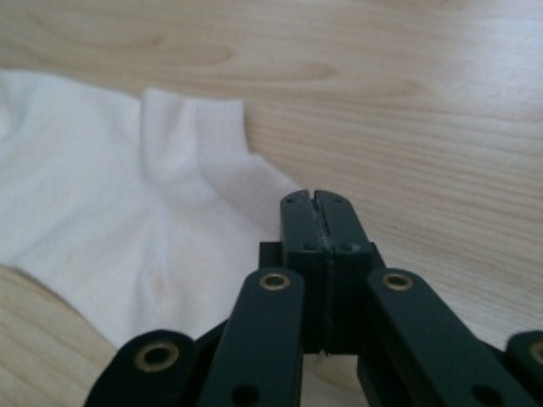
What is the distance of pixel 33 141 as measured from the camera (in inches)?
6.50

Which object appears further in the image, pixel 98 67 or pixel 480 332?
pixel 98 67

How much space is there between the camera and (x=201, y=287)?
0.118 metres

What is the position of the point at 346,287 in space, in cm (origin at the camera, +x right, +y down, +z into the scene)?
(1.5, 1.7, 7.5)

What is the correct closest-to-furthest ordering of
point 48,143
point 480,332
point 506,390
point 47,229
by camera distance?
point 506,390
point 480,332
point 47,229
point 48,143

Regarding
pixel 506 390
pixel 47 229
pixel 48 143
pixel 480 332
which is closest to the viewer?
pixel 506 390

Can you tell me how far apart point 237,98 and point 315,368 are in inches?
4.31

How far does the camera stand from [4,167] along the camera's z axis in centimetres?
16.0

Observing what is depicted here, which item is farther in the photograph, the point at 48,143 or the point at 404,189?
the point at 48,143

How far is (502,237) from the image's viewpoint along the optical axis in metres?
0.110

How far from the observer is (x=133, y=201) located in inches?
5.50

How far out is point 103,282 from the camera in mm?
125

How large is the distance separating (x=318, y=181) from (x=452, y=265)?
51mm

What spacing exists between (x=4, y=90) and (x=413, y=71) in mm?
189

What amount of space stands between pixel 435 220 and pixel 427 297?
5.6cm

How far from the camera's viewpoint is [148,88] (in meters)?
0.169

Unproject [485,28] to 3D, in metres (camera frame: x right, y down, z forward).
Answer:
(0.092, -0.075, 0.155)

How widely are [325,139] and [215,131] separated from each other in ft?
0.143

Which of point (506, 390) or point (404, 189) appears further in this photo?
point (404, 189)

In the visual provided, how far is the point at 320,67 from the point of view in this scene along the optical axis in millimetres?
159

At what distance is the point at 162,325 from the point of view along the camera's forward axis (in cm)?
11.4

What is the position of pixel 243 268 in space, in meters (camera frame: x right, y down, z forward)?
(-0.008, 0.018, 0.106)
